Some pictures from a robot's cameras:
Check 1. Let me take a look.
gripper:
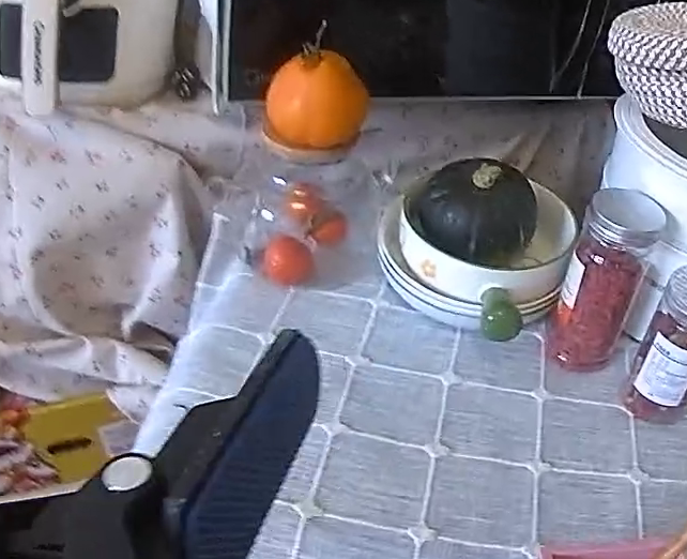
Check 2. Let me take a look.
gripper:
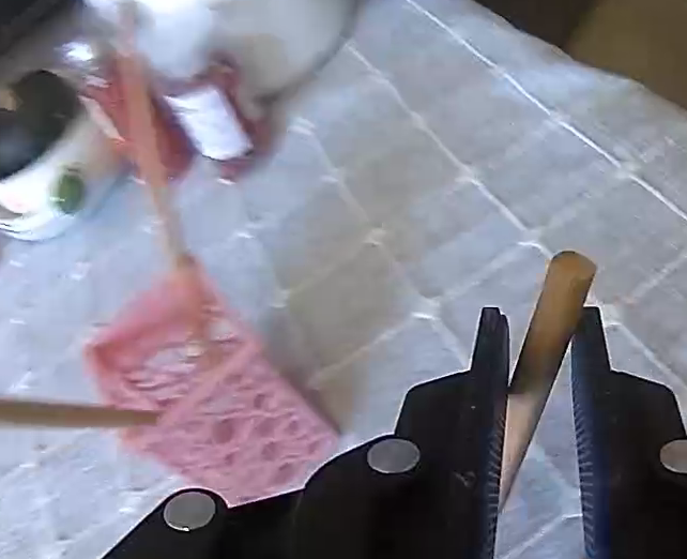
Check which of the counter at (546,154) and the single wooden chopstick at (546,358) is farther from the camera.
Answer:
the counter
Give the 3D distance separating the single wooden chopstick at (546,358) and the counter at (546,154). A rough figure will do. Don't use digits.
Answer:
three hundred fourteen millimetres
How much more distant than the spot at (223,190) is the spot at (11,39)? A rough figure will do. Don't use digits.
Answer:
one hundred sixteen millimetres
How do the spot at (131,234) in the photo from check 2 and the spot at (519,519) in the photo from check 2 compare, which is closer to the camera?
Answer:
the spot at (519,519) in the photo from check 2
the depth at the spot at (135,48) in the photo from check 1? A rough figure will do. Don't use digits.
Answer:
six hundred millimetres
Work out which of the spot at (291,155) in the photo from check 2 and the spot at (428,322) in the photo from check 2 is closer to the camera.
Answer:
the spot at (428,322) in the photo from check 2
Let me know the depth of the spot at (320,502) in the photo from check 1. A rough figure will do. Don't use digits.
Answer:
four hundred eighteen millimetres
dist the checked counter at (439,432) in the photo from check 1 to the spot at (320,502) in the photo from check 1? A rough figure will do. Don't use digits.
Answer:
one hundred five millimetres
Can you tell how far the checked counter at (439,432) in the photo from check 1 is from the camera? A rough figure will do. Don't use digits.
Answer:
four hundred sixty-seven millimetres
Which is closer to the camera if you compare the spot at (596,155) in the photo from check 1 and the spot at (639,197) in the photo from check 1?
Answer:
the spot at (639,197) in the photo from check 1
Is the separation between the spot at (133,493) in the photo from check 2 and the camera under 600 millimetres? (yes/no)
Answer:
yes
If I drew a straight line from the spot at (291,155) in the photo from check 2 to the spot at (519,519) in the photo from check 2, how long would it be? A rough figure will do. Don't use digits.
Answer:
three hundred nineteen millimetres
